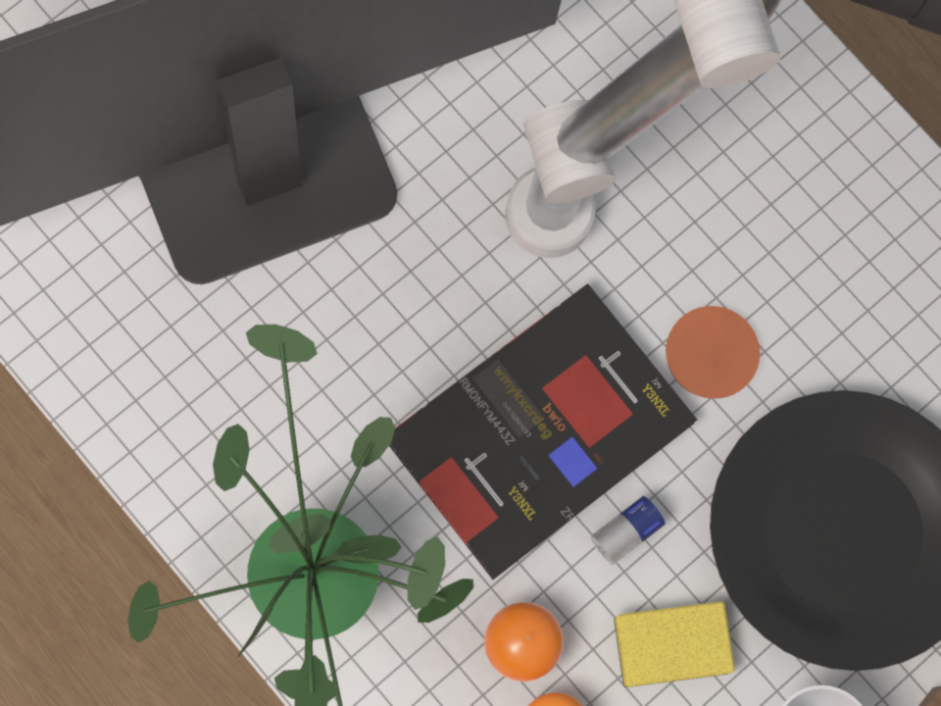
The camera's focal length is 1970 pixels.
Q: Camera-to-sponge near (673, 644) range?
A: Maybe 5.7 ft.
Q: Give me the depth of the battery near (627, 529).
A: Depth: 5.8 ft.
Q: distance from the battery near (627, 529) to the sponge near (673, 644)?
A: Looks like 0.4 ft.
Q: Between the monitor near (236, 90) and the plate near (834, 529), how far is it?
A: They're about 2.2 ft apart.
Q: Measure the straight-line distance from the spot at (886, 512) to the spot at (539, 338).
A: ~1.2 ft
Q: Is the spot at (539, 338) less than 3 ft away from where the picture was taken? Answer yes or no.
A: no
